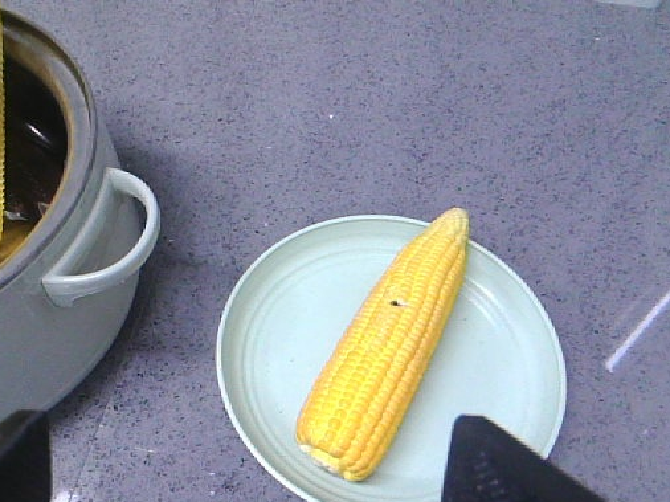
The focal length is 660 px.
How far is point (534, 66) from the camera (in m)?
0.55
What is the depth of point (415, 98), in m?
0.53
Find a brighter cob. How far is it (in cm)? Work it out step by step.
Pixel: (362, 396)
Opposite edges: (354, 319), (430, 357)
Size in the image = √((430 - 354)² + (357 - 319)²) = 85 px
True size ≈ 4.5 cm
Depth = focal length × true size / size in the image = 660 × 4.5 / 85 = 34.9 cm
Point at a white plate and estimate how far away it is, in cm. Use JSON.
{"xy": [497, 367], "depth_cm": 39.1}
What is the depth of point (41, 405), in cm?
35.4
